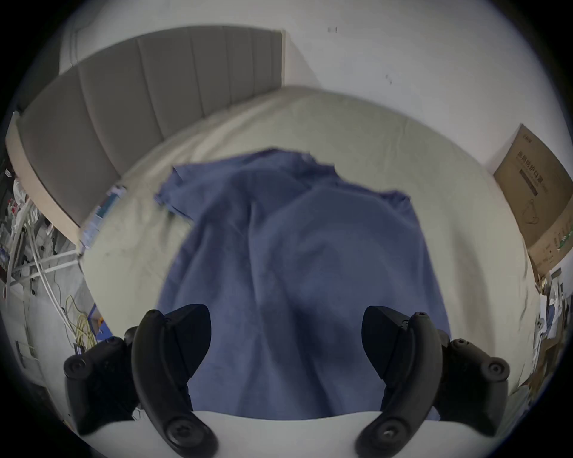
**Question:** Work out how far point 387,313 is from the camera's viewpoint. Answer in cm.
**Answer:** 7.4

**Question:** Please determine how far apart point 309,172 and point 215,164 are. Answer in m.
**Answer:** 0.136

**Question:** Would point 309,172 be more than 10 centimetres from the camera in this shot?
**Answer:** yes

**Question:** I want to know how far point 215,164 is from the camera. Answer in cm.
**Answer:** 22.4

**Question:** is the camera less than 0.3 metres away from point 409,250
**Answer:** yes

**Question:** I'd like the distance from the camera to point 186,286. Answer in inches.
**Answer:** 5.6

